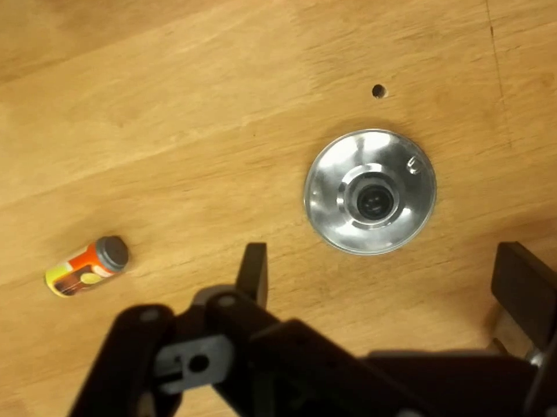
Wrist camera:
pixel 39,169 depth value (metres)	0.33
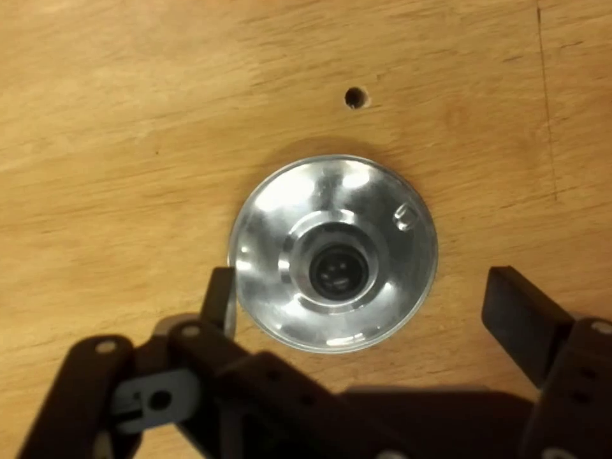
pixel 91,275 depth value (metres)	0.22
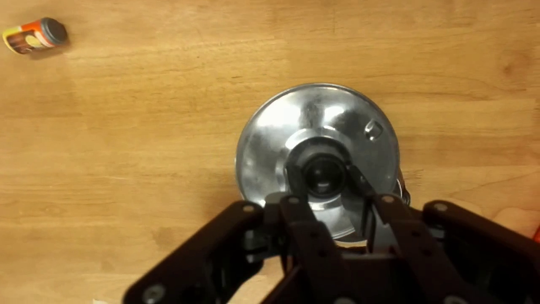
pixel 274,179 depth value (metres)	0.18
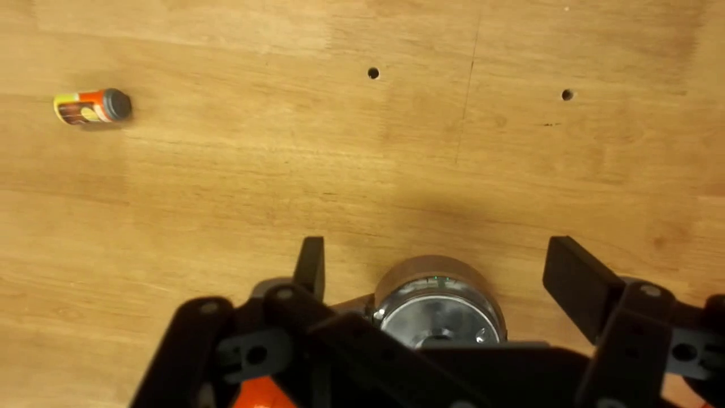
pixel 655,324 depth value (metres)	0.09
